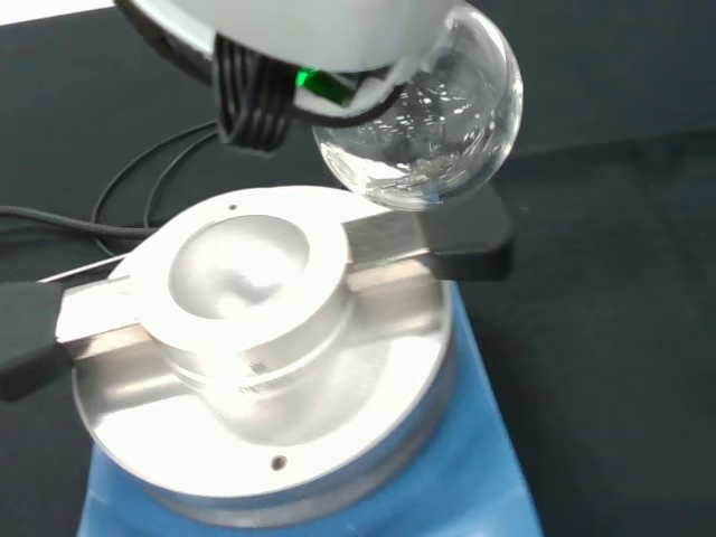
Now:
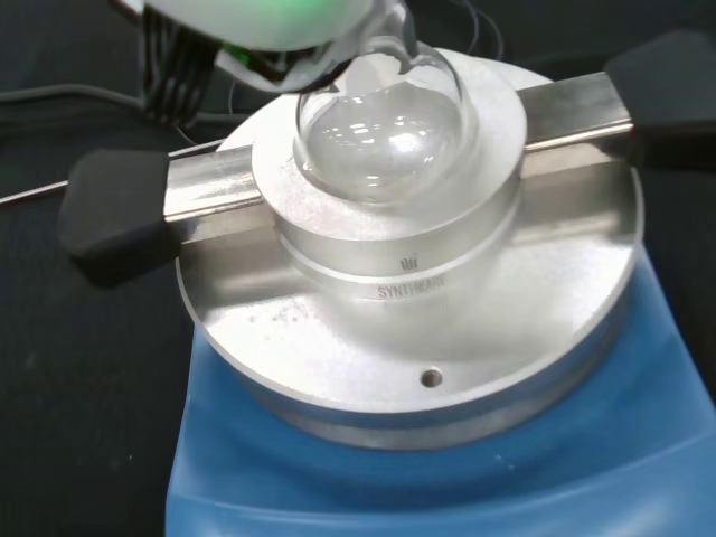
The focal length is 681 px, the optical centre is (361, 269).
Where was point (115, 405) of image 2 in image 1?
[33, 504]
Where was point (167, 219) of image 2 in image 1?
[59, 340]
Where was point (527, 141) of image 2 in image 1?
[351, 262]
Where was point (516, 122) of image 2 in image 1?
[343, 248]
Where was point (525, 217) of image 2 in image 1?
[357, 323]
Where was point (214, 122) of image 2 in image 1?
[130, 235]
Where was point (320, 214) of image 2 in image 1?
[184, 331]
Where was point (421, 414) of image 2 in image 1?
[270, 493]
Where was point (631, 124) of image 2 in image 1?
[432, 246]
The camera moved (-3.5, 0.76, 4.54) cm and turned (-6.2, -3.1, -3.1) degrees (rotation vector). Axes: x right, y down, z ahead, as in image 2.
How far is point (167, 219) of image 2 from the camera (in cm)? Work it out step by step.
In image 1: (59, 340)
Lens distortion: small
With the camera's turn undone = (59, 340) rotated by (6.2, 3.1, 3.1) degrees = (102, 250)
Disparity in x = 102 − 167 = -65 px
Pixels from centre = 102 − 361 = -259 px
Depth = (focal length × move right − pixels from centre × move ahead) ÷ disparity = (681 × (-3.5) − (-259) × 4.54) ÷ (-65) = (-2383.5 − (-1175.86)) ÷ (-65) = -1207.64 ÷ (-65) = 18.6 cm
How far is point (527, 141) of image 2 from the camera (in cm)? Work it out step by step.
In image 1: (351, 262)
Lens distortion: small
With the camera's turn undone = (351, 262) rotated by (6.2, 3.1, 3.1) degrees = (390, 188)
Disparity in x = 390 − 527 = -137 px
Pixels from centre = 390 − 361 = 29 px
Depth = (focal length × move right − pixels from centre × move ahead) ÷ disparity = (681 × (-3.5) − 29 × 4.54) ÷ (-137) = (-2383.5 − 131.66) ÷ (-137) = -2515.16 ÷ (-137) = 18.4 cm
